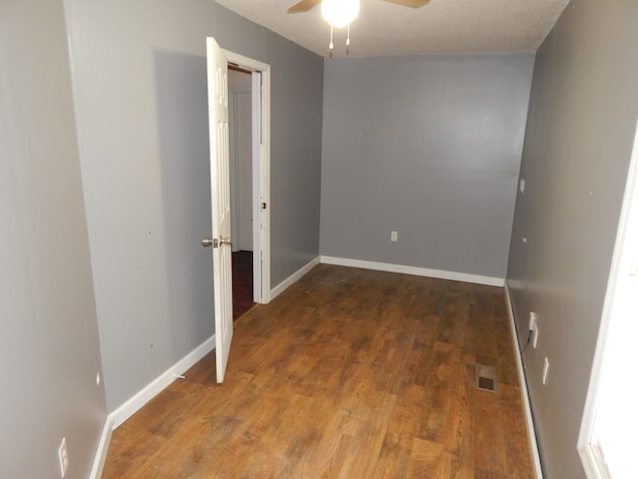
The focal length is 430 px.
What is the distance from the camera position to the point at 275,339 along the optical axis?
332 centimetres

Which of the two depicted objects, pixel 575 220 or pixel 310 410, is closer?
pixel 575 220

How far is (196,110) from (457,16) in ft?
6.18

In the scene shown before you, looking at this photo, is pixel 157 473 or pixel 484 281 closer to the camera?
pixel 157 473

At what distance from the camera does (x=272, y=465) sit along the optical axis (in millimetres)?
2043

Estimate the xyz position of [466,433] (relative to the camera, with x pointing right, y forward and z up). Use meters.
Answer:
(0.78, 2.30, -1.03)

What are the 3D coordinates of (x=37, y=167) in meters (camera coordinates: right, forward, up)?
(-0.95, 1.45, 0.24)

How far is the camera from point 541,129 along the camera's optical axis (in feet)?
10.3

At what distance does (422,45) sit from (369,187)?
1.57m

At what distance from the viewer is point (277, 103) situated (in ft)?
12.5

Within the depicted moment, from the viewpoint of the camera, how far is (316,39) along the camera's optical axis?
150 inches

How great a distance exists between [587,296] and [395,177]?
132 inches

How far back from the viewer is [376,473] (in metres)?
2.01

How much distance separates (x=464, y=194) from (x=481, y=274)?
893 millimetres

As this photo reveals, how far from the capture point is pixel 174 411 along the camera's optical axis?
94.9 inches

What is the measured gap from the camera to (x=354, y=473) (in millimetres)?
2008

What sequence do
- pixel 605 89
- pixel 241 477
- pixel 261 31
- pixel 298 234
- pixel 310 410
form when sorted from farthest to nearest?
pixel 298 234 → pixel 261 31 → pixel 310 410 → pixel 241 477 → pixel 605 89

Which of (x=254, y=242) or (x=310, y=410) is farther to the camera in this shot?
(x=254, y=242)

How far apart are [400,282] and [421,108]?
186cm

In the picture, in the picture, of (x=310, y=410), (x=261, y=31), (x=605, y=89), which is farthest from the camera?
(x=261, y=31)

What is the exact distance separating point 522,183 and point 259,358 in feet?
9.24

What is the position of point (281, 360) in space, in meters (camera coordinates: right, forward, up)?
(-0.26, 3.00, -0.84)

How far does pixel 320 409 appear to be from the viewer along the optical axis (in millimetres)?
2477
